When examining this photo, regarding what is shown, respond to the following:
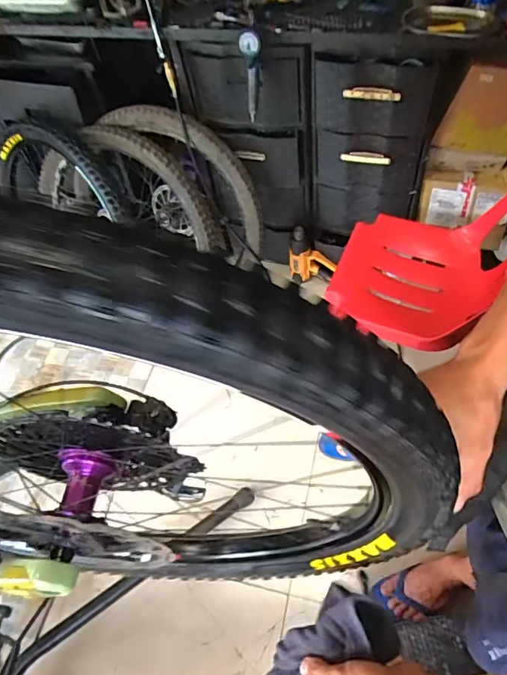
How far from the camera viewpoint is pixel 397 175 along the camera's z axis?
49.84 inches

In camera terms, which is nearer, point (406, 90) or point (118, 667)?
point (406, 90)

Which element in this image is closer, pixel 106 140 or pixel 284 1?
pixel 284 1

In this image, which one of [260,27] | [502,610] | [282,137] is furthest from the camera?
[282,137]

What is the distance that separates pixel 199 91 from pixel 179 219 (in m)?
0.403

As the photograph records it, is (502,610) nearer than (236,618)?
Yes

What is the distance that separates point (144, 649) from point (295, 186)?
1.281 meters

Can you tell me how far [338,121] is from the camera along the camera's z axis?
116.3 centimetres

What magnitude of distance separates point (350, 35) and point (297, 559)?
1080 mm

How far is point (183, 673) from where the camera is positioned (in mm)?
1146

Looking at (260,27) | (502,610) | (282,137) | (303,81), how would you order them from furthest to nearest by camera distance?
(282,137) → (303,81) → (260,27) → (502,610)

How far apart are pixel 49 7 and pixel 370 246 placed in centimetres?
102.8

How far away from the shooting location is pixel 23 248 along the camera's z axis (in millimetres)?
200

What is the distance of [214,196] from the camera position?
1422 millimetres

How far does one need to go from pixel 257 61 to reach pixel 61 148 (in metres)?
0.590

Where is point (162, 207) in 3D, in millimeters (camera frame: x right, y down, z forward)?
(-293, -437, 1509)

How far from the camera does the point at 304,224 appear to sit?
152.6 centimetres

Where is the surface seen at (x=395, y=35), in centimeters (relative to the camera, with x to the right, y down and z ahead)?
(33.8, -72.0, 102.2)

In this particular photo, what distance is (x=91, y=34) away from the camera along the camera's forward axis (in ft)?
3.947

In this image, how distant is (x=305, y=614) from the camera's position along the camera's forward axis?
3.758 feet

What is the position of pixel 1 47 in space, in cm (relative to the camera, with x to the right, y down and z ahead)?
(-73.6, -86.0, 134.1)

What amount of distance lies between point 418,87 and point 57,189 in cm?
117.5

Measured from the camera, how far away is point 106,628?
1.173 m
